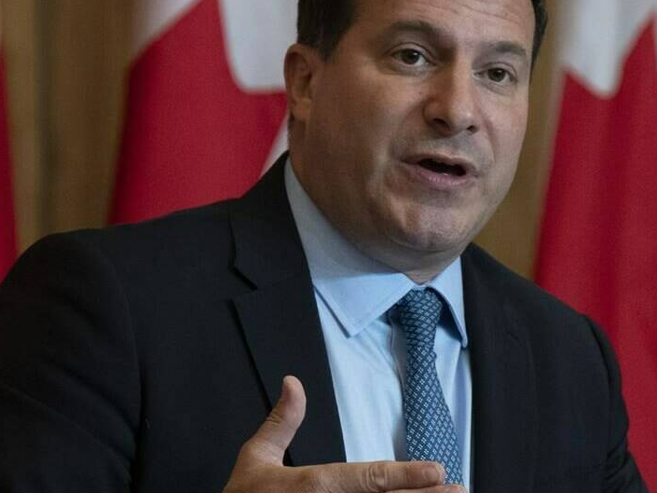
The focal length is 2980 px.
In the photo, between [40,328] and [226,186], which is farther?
[226,186]

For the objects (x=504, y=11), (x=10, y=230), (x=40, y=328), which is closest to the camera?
(x=40, y=328)

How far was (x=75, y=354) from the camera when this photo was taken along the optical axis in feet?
11.8

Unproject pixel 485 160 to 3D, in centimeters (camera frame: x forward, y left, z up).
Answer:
(414, -22, 12)

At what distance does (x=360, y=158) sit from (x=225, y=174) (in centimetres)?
149

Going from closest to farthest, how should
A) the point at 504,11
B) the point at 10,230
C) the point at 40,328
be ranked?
the point at 40,328
the point at 504,11
the point at 10,230

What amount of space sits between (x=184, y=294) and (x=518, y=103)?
0.69 metres

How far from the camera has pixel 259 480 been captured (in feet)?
9.68

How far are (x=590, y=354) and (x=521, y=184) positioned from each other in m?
1.85

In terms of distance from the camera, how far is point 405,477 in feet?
9.36

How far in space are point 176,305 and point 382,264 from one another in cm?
48

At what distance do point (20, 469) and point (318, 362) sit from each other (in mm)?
599

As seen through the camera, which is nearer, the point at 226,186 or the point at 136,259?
the point at 136,259

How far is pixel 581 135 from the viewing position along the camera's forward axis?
20.1 feet

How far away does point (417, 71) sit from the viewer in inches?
164

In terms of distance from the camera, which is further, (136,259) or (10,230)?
(10,230)

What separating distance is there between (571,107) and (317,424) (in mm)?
2454

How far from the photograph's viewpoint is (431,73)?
4.18 meters

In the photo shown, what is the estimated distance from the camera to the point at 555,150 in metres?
6.13

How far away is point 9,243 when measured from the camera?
18.0 feet

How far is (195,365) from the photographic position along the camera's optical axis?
3.76 metres

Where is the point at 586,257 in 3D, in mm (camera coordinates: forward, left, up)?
(6126, -531, -23)

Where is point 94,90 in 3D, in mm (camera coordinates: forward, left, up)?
(5853, 459, 306)
